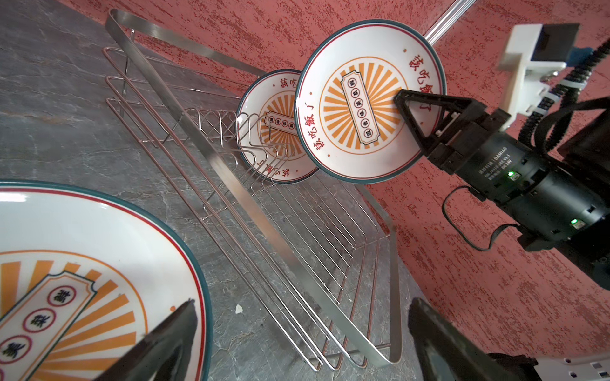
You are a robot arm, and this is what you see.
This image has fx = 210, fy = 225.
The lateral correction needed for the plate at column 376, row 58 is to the right.
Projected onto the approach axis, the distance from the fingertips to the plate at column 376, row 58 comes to 24.0 cm.
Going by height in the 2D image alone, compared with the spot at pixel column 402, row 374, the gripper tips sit higher.
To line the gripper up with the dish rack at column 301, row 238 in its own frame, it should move 0.3 cm to the right and 15.5 cm down.
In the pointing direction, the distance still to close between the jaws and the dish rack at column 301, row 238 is 24.0 cm.
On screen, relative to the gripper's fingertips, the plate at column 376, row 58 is higher.
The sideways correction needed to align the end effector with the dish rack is 0.3 cm to the right.
